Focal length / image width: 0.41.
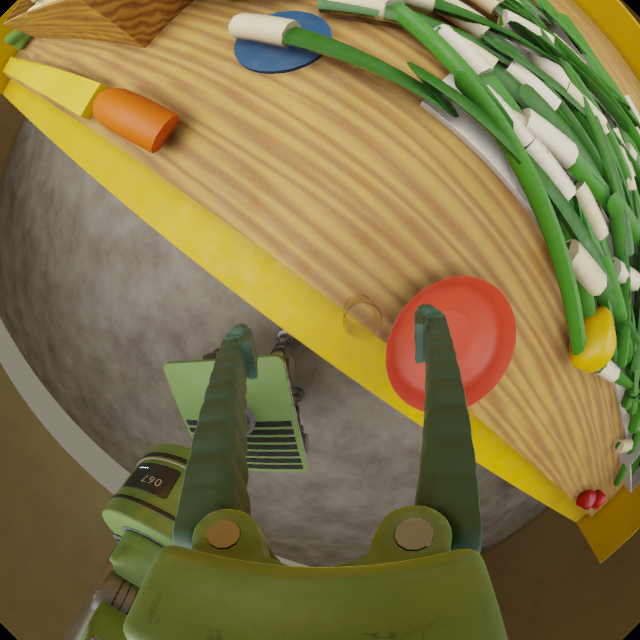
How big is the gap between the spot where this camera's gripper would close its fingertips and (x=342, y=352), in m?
0.332

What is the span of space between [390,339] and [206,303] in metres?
1.230

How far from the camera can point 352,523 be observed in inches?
75.04

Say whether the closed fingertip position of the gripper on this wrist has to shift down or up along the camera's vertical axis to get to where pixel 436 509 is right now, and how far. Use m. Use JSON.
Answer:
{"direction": "down", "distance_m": 0.035}

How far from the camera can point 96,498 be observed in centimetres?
200.3

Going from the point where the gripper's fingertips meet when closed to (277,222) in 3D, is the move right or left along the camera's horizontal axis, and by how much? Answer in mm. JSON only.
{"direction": "left", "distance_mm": 86}

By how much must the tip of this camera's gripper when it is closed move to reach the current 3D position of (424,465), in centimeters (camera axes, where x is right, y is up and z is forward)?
(2.0, -3.1, -16.4)

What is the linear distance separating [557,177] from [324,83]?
1.530 ft

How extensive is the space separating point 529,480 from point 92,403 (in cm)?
312.8

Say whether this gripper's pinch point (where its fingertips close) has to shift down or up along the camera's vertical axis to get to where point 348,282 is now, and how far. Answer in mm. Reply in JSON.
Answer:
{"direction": "up", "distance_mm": 79}

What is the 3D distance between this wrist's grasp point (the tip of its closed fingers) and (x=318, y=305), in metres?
0.303

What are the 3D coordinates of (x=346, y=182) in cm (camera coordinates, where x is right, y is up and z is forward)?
(4.5, 23.3, 40.7)

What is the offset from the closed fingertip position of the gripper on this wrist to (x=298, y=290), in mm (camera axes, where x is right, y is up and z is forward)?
(-55, 72, 294)

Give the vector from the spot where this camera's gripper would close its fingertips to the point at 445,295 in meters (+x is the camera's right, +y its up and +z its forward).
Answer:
(0.211, 0.057, 0.201)

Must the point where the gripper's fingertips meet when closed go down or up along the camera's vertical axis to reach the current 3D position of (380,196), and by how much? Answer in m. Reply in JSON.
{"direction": "up", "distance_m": 0.224}

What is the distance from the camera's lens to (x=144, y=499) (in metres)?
0.387

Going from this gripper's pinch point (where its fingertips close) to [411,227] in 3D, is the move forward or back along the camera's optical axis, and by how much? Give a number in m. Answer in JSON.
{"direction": "forward", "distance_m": 0.189}

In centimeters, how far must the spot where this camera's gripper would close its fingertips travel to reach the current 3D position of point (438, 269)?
30.6

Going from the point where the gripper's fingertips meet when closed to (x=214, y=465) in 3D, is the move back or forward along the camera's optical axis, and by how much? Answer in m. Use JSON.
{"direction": "back", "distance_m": 0.157}

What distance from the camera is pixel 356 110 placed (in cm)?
36.5
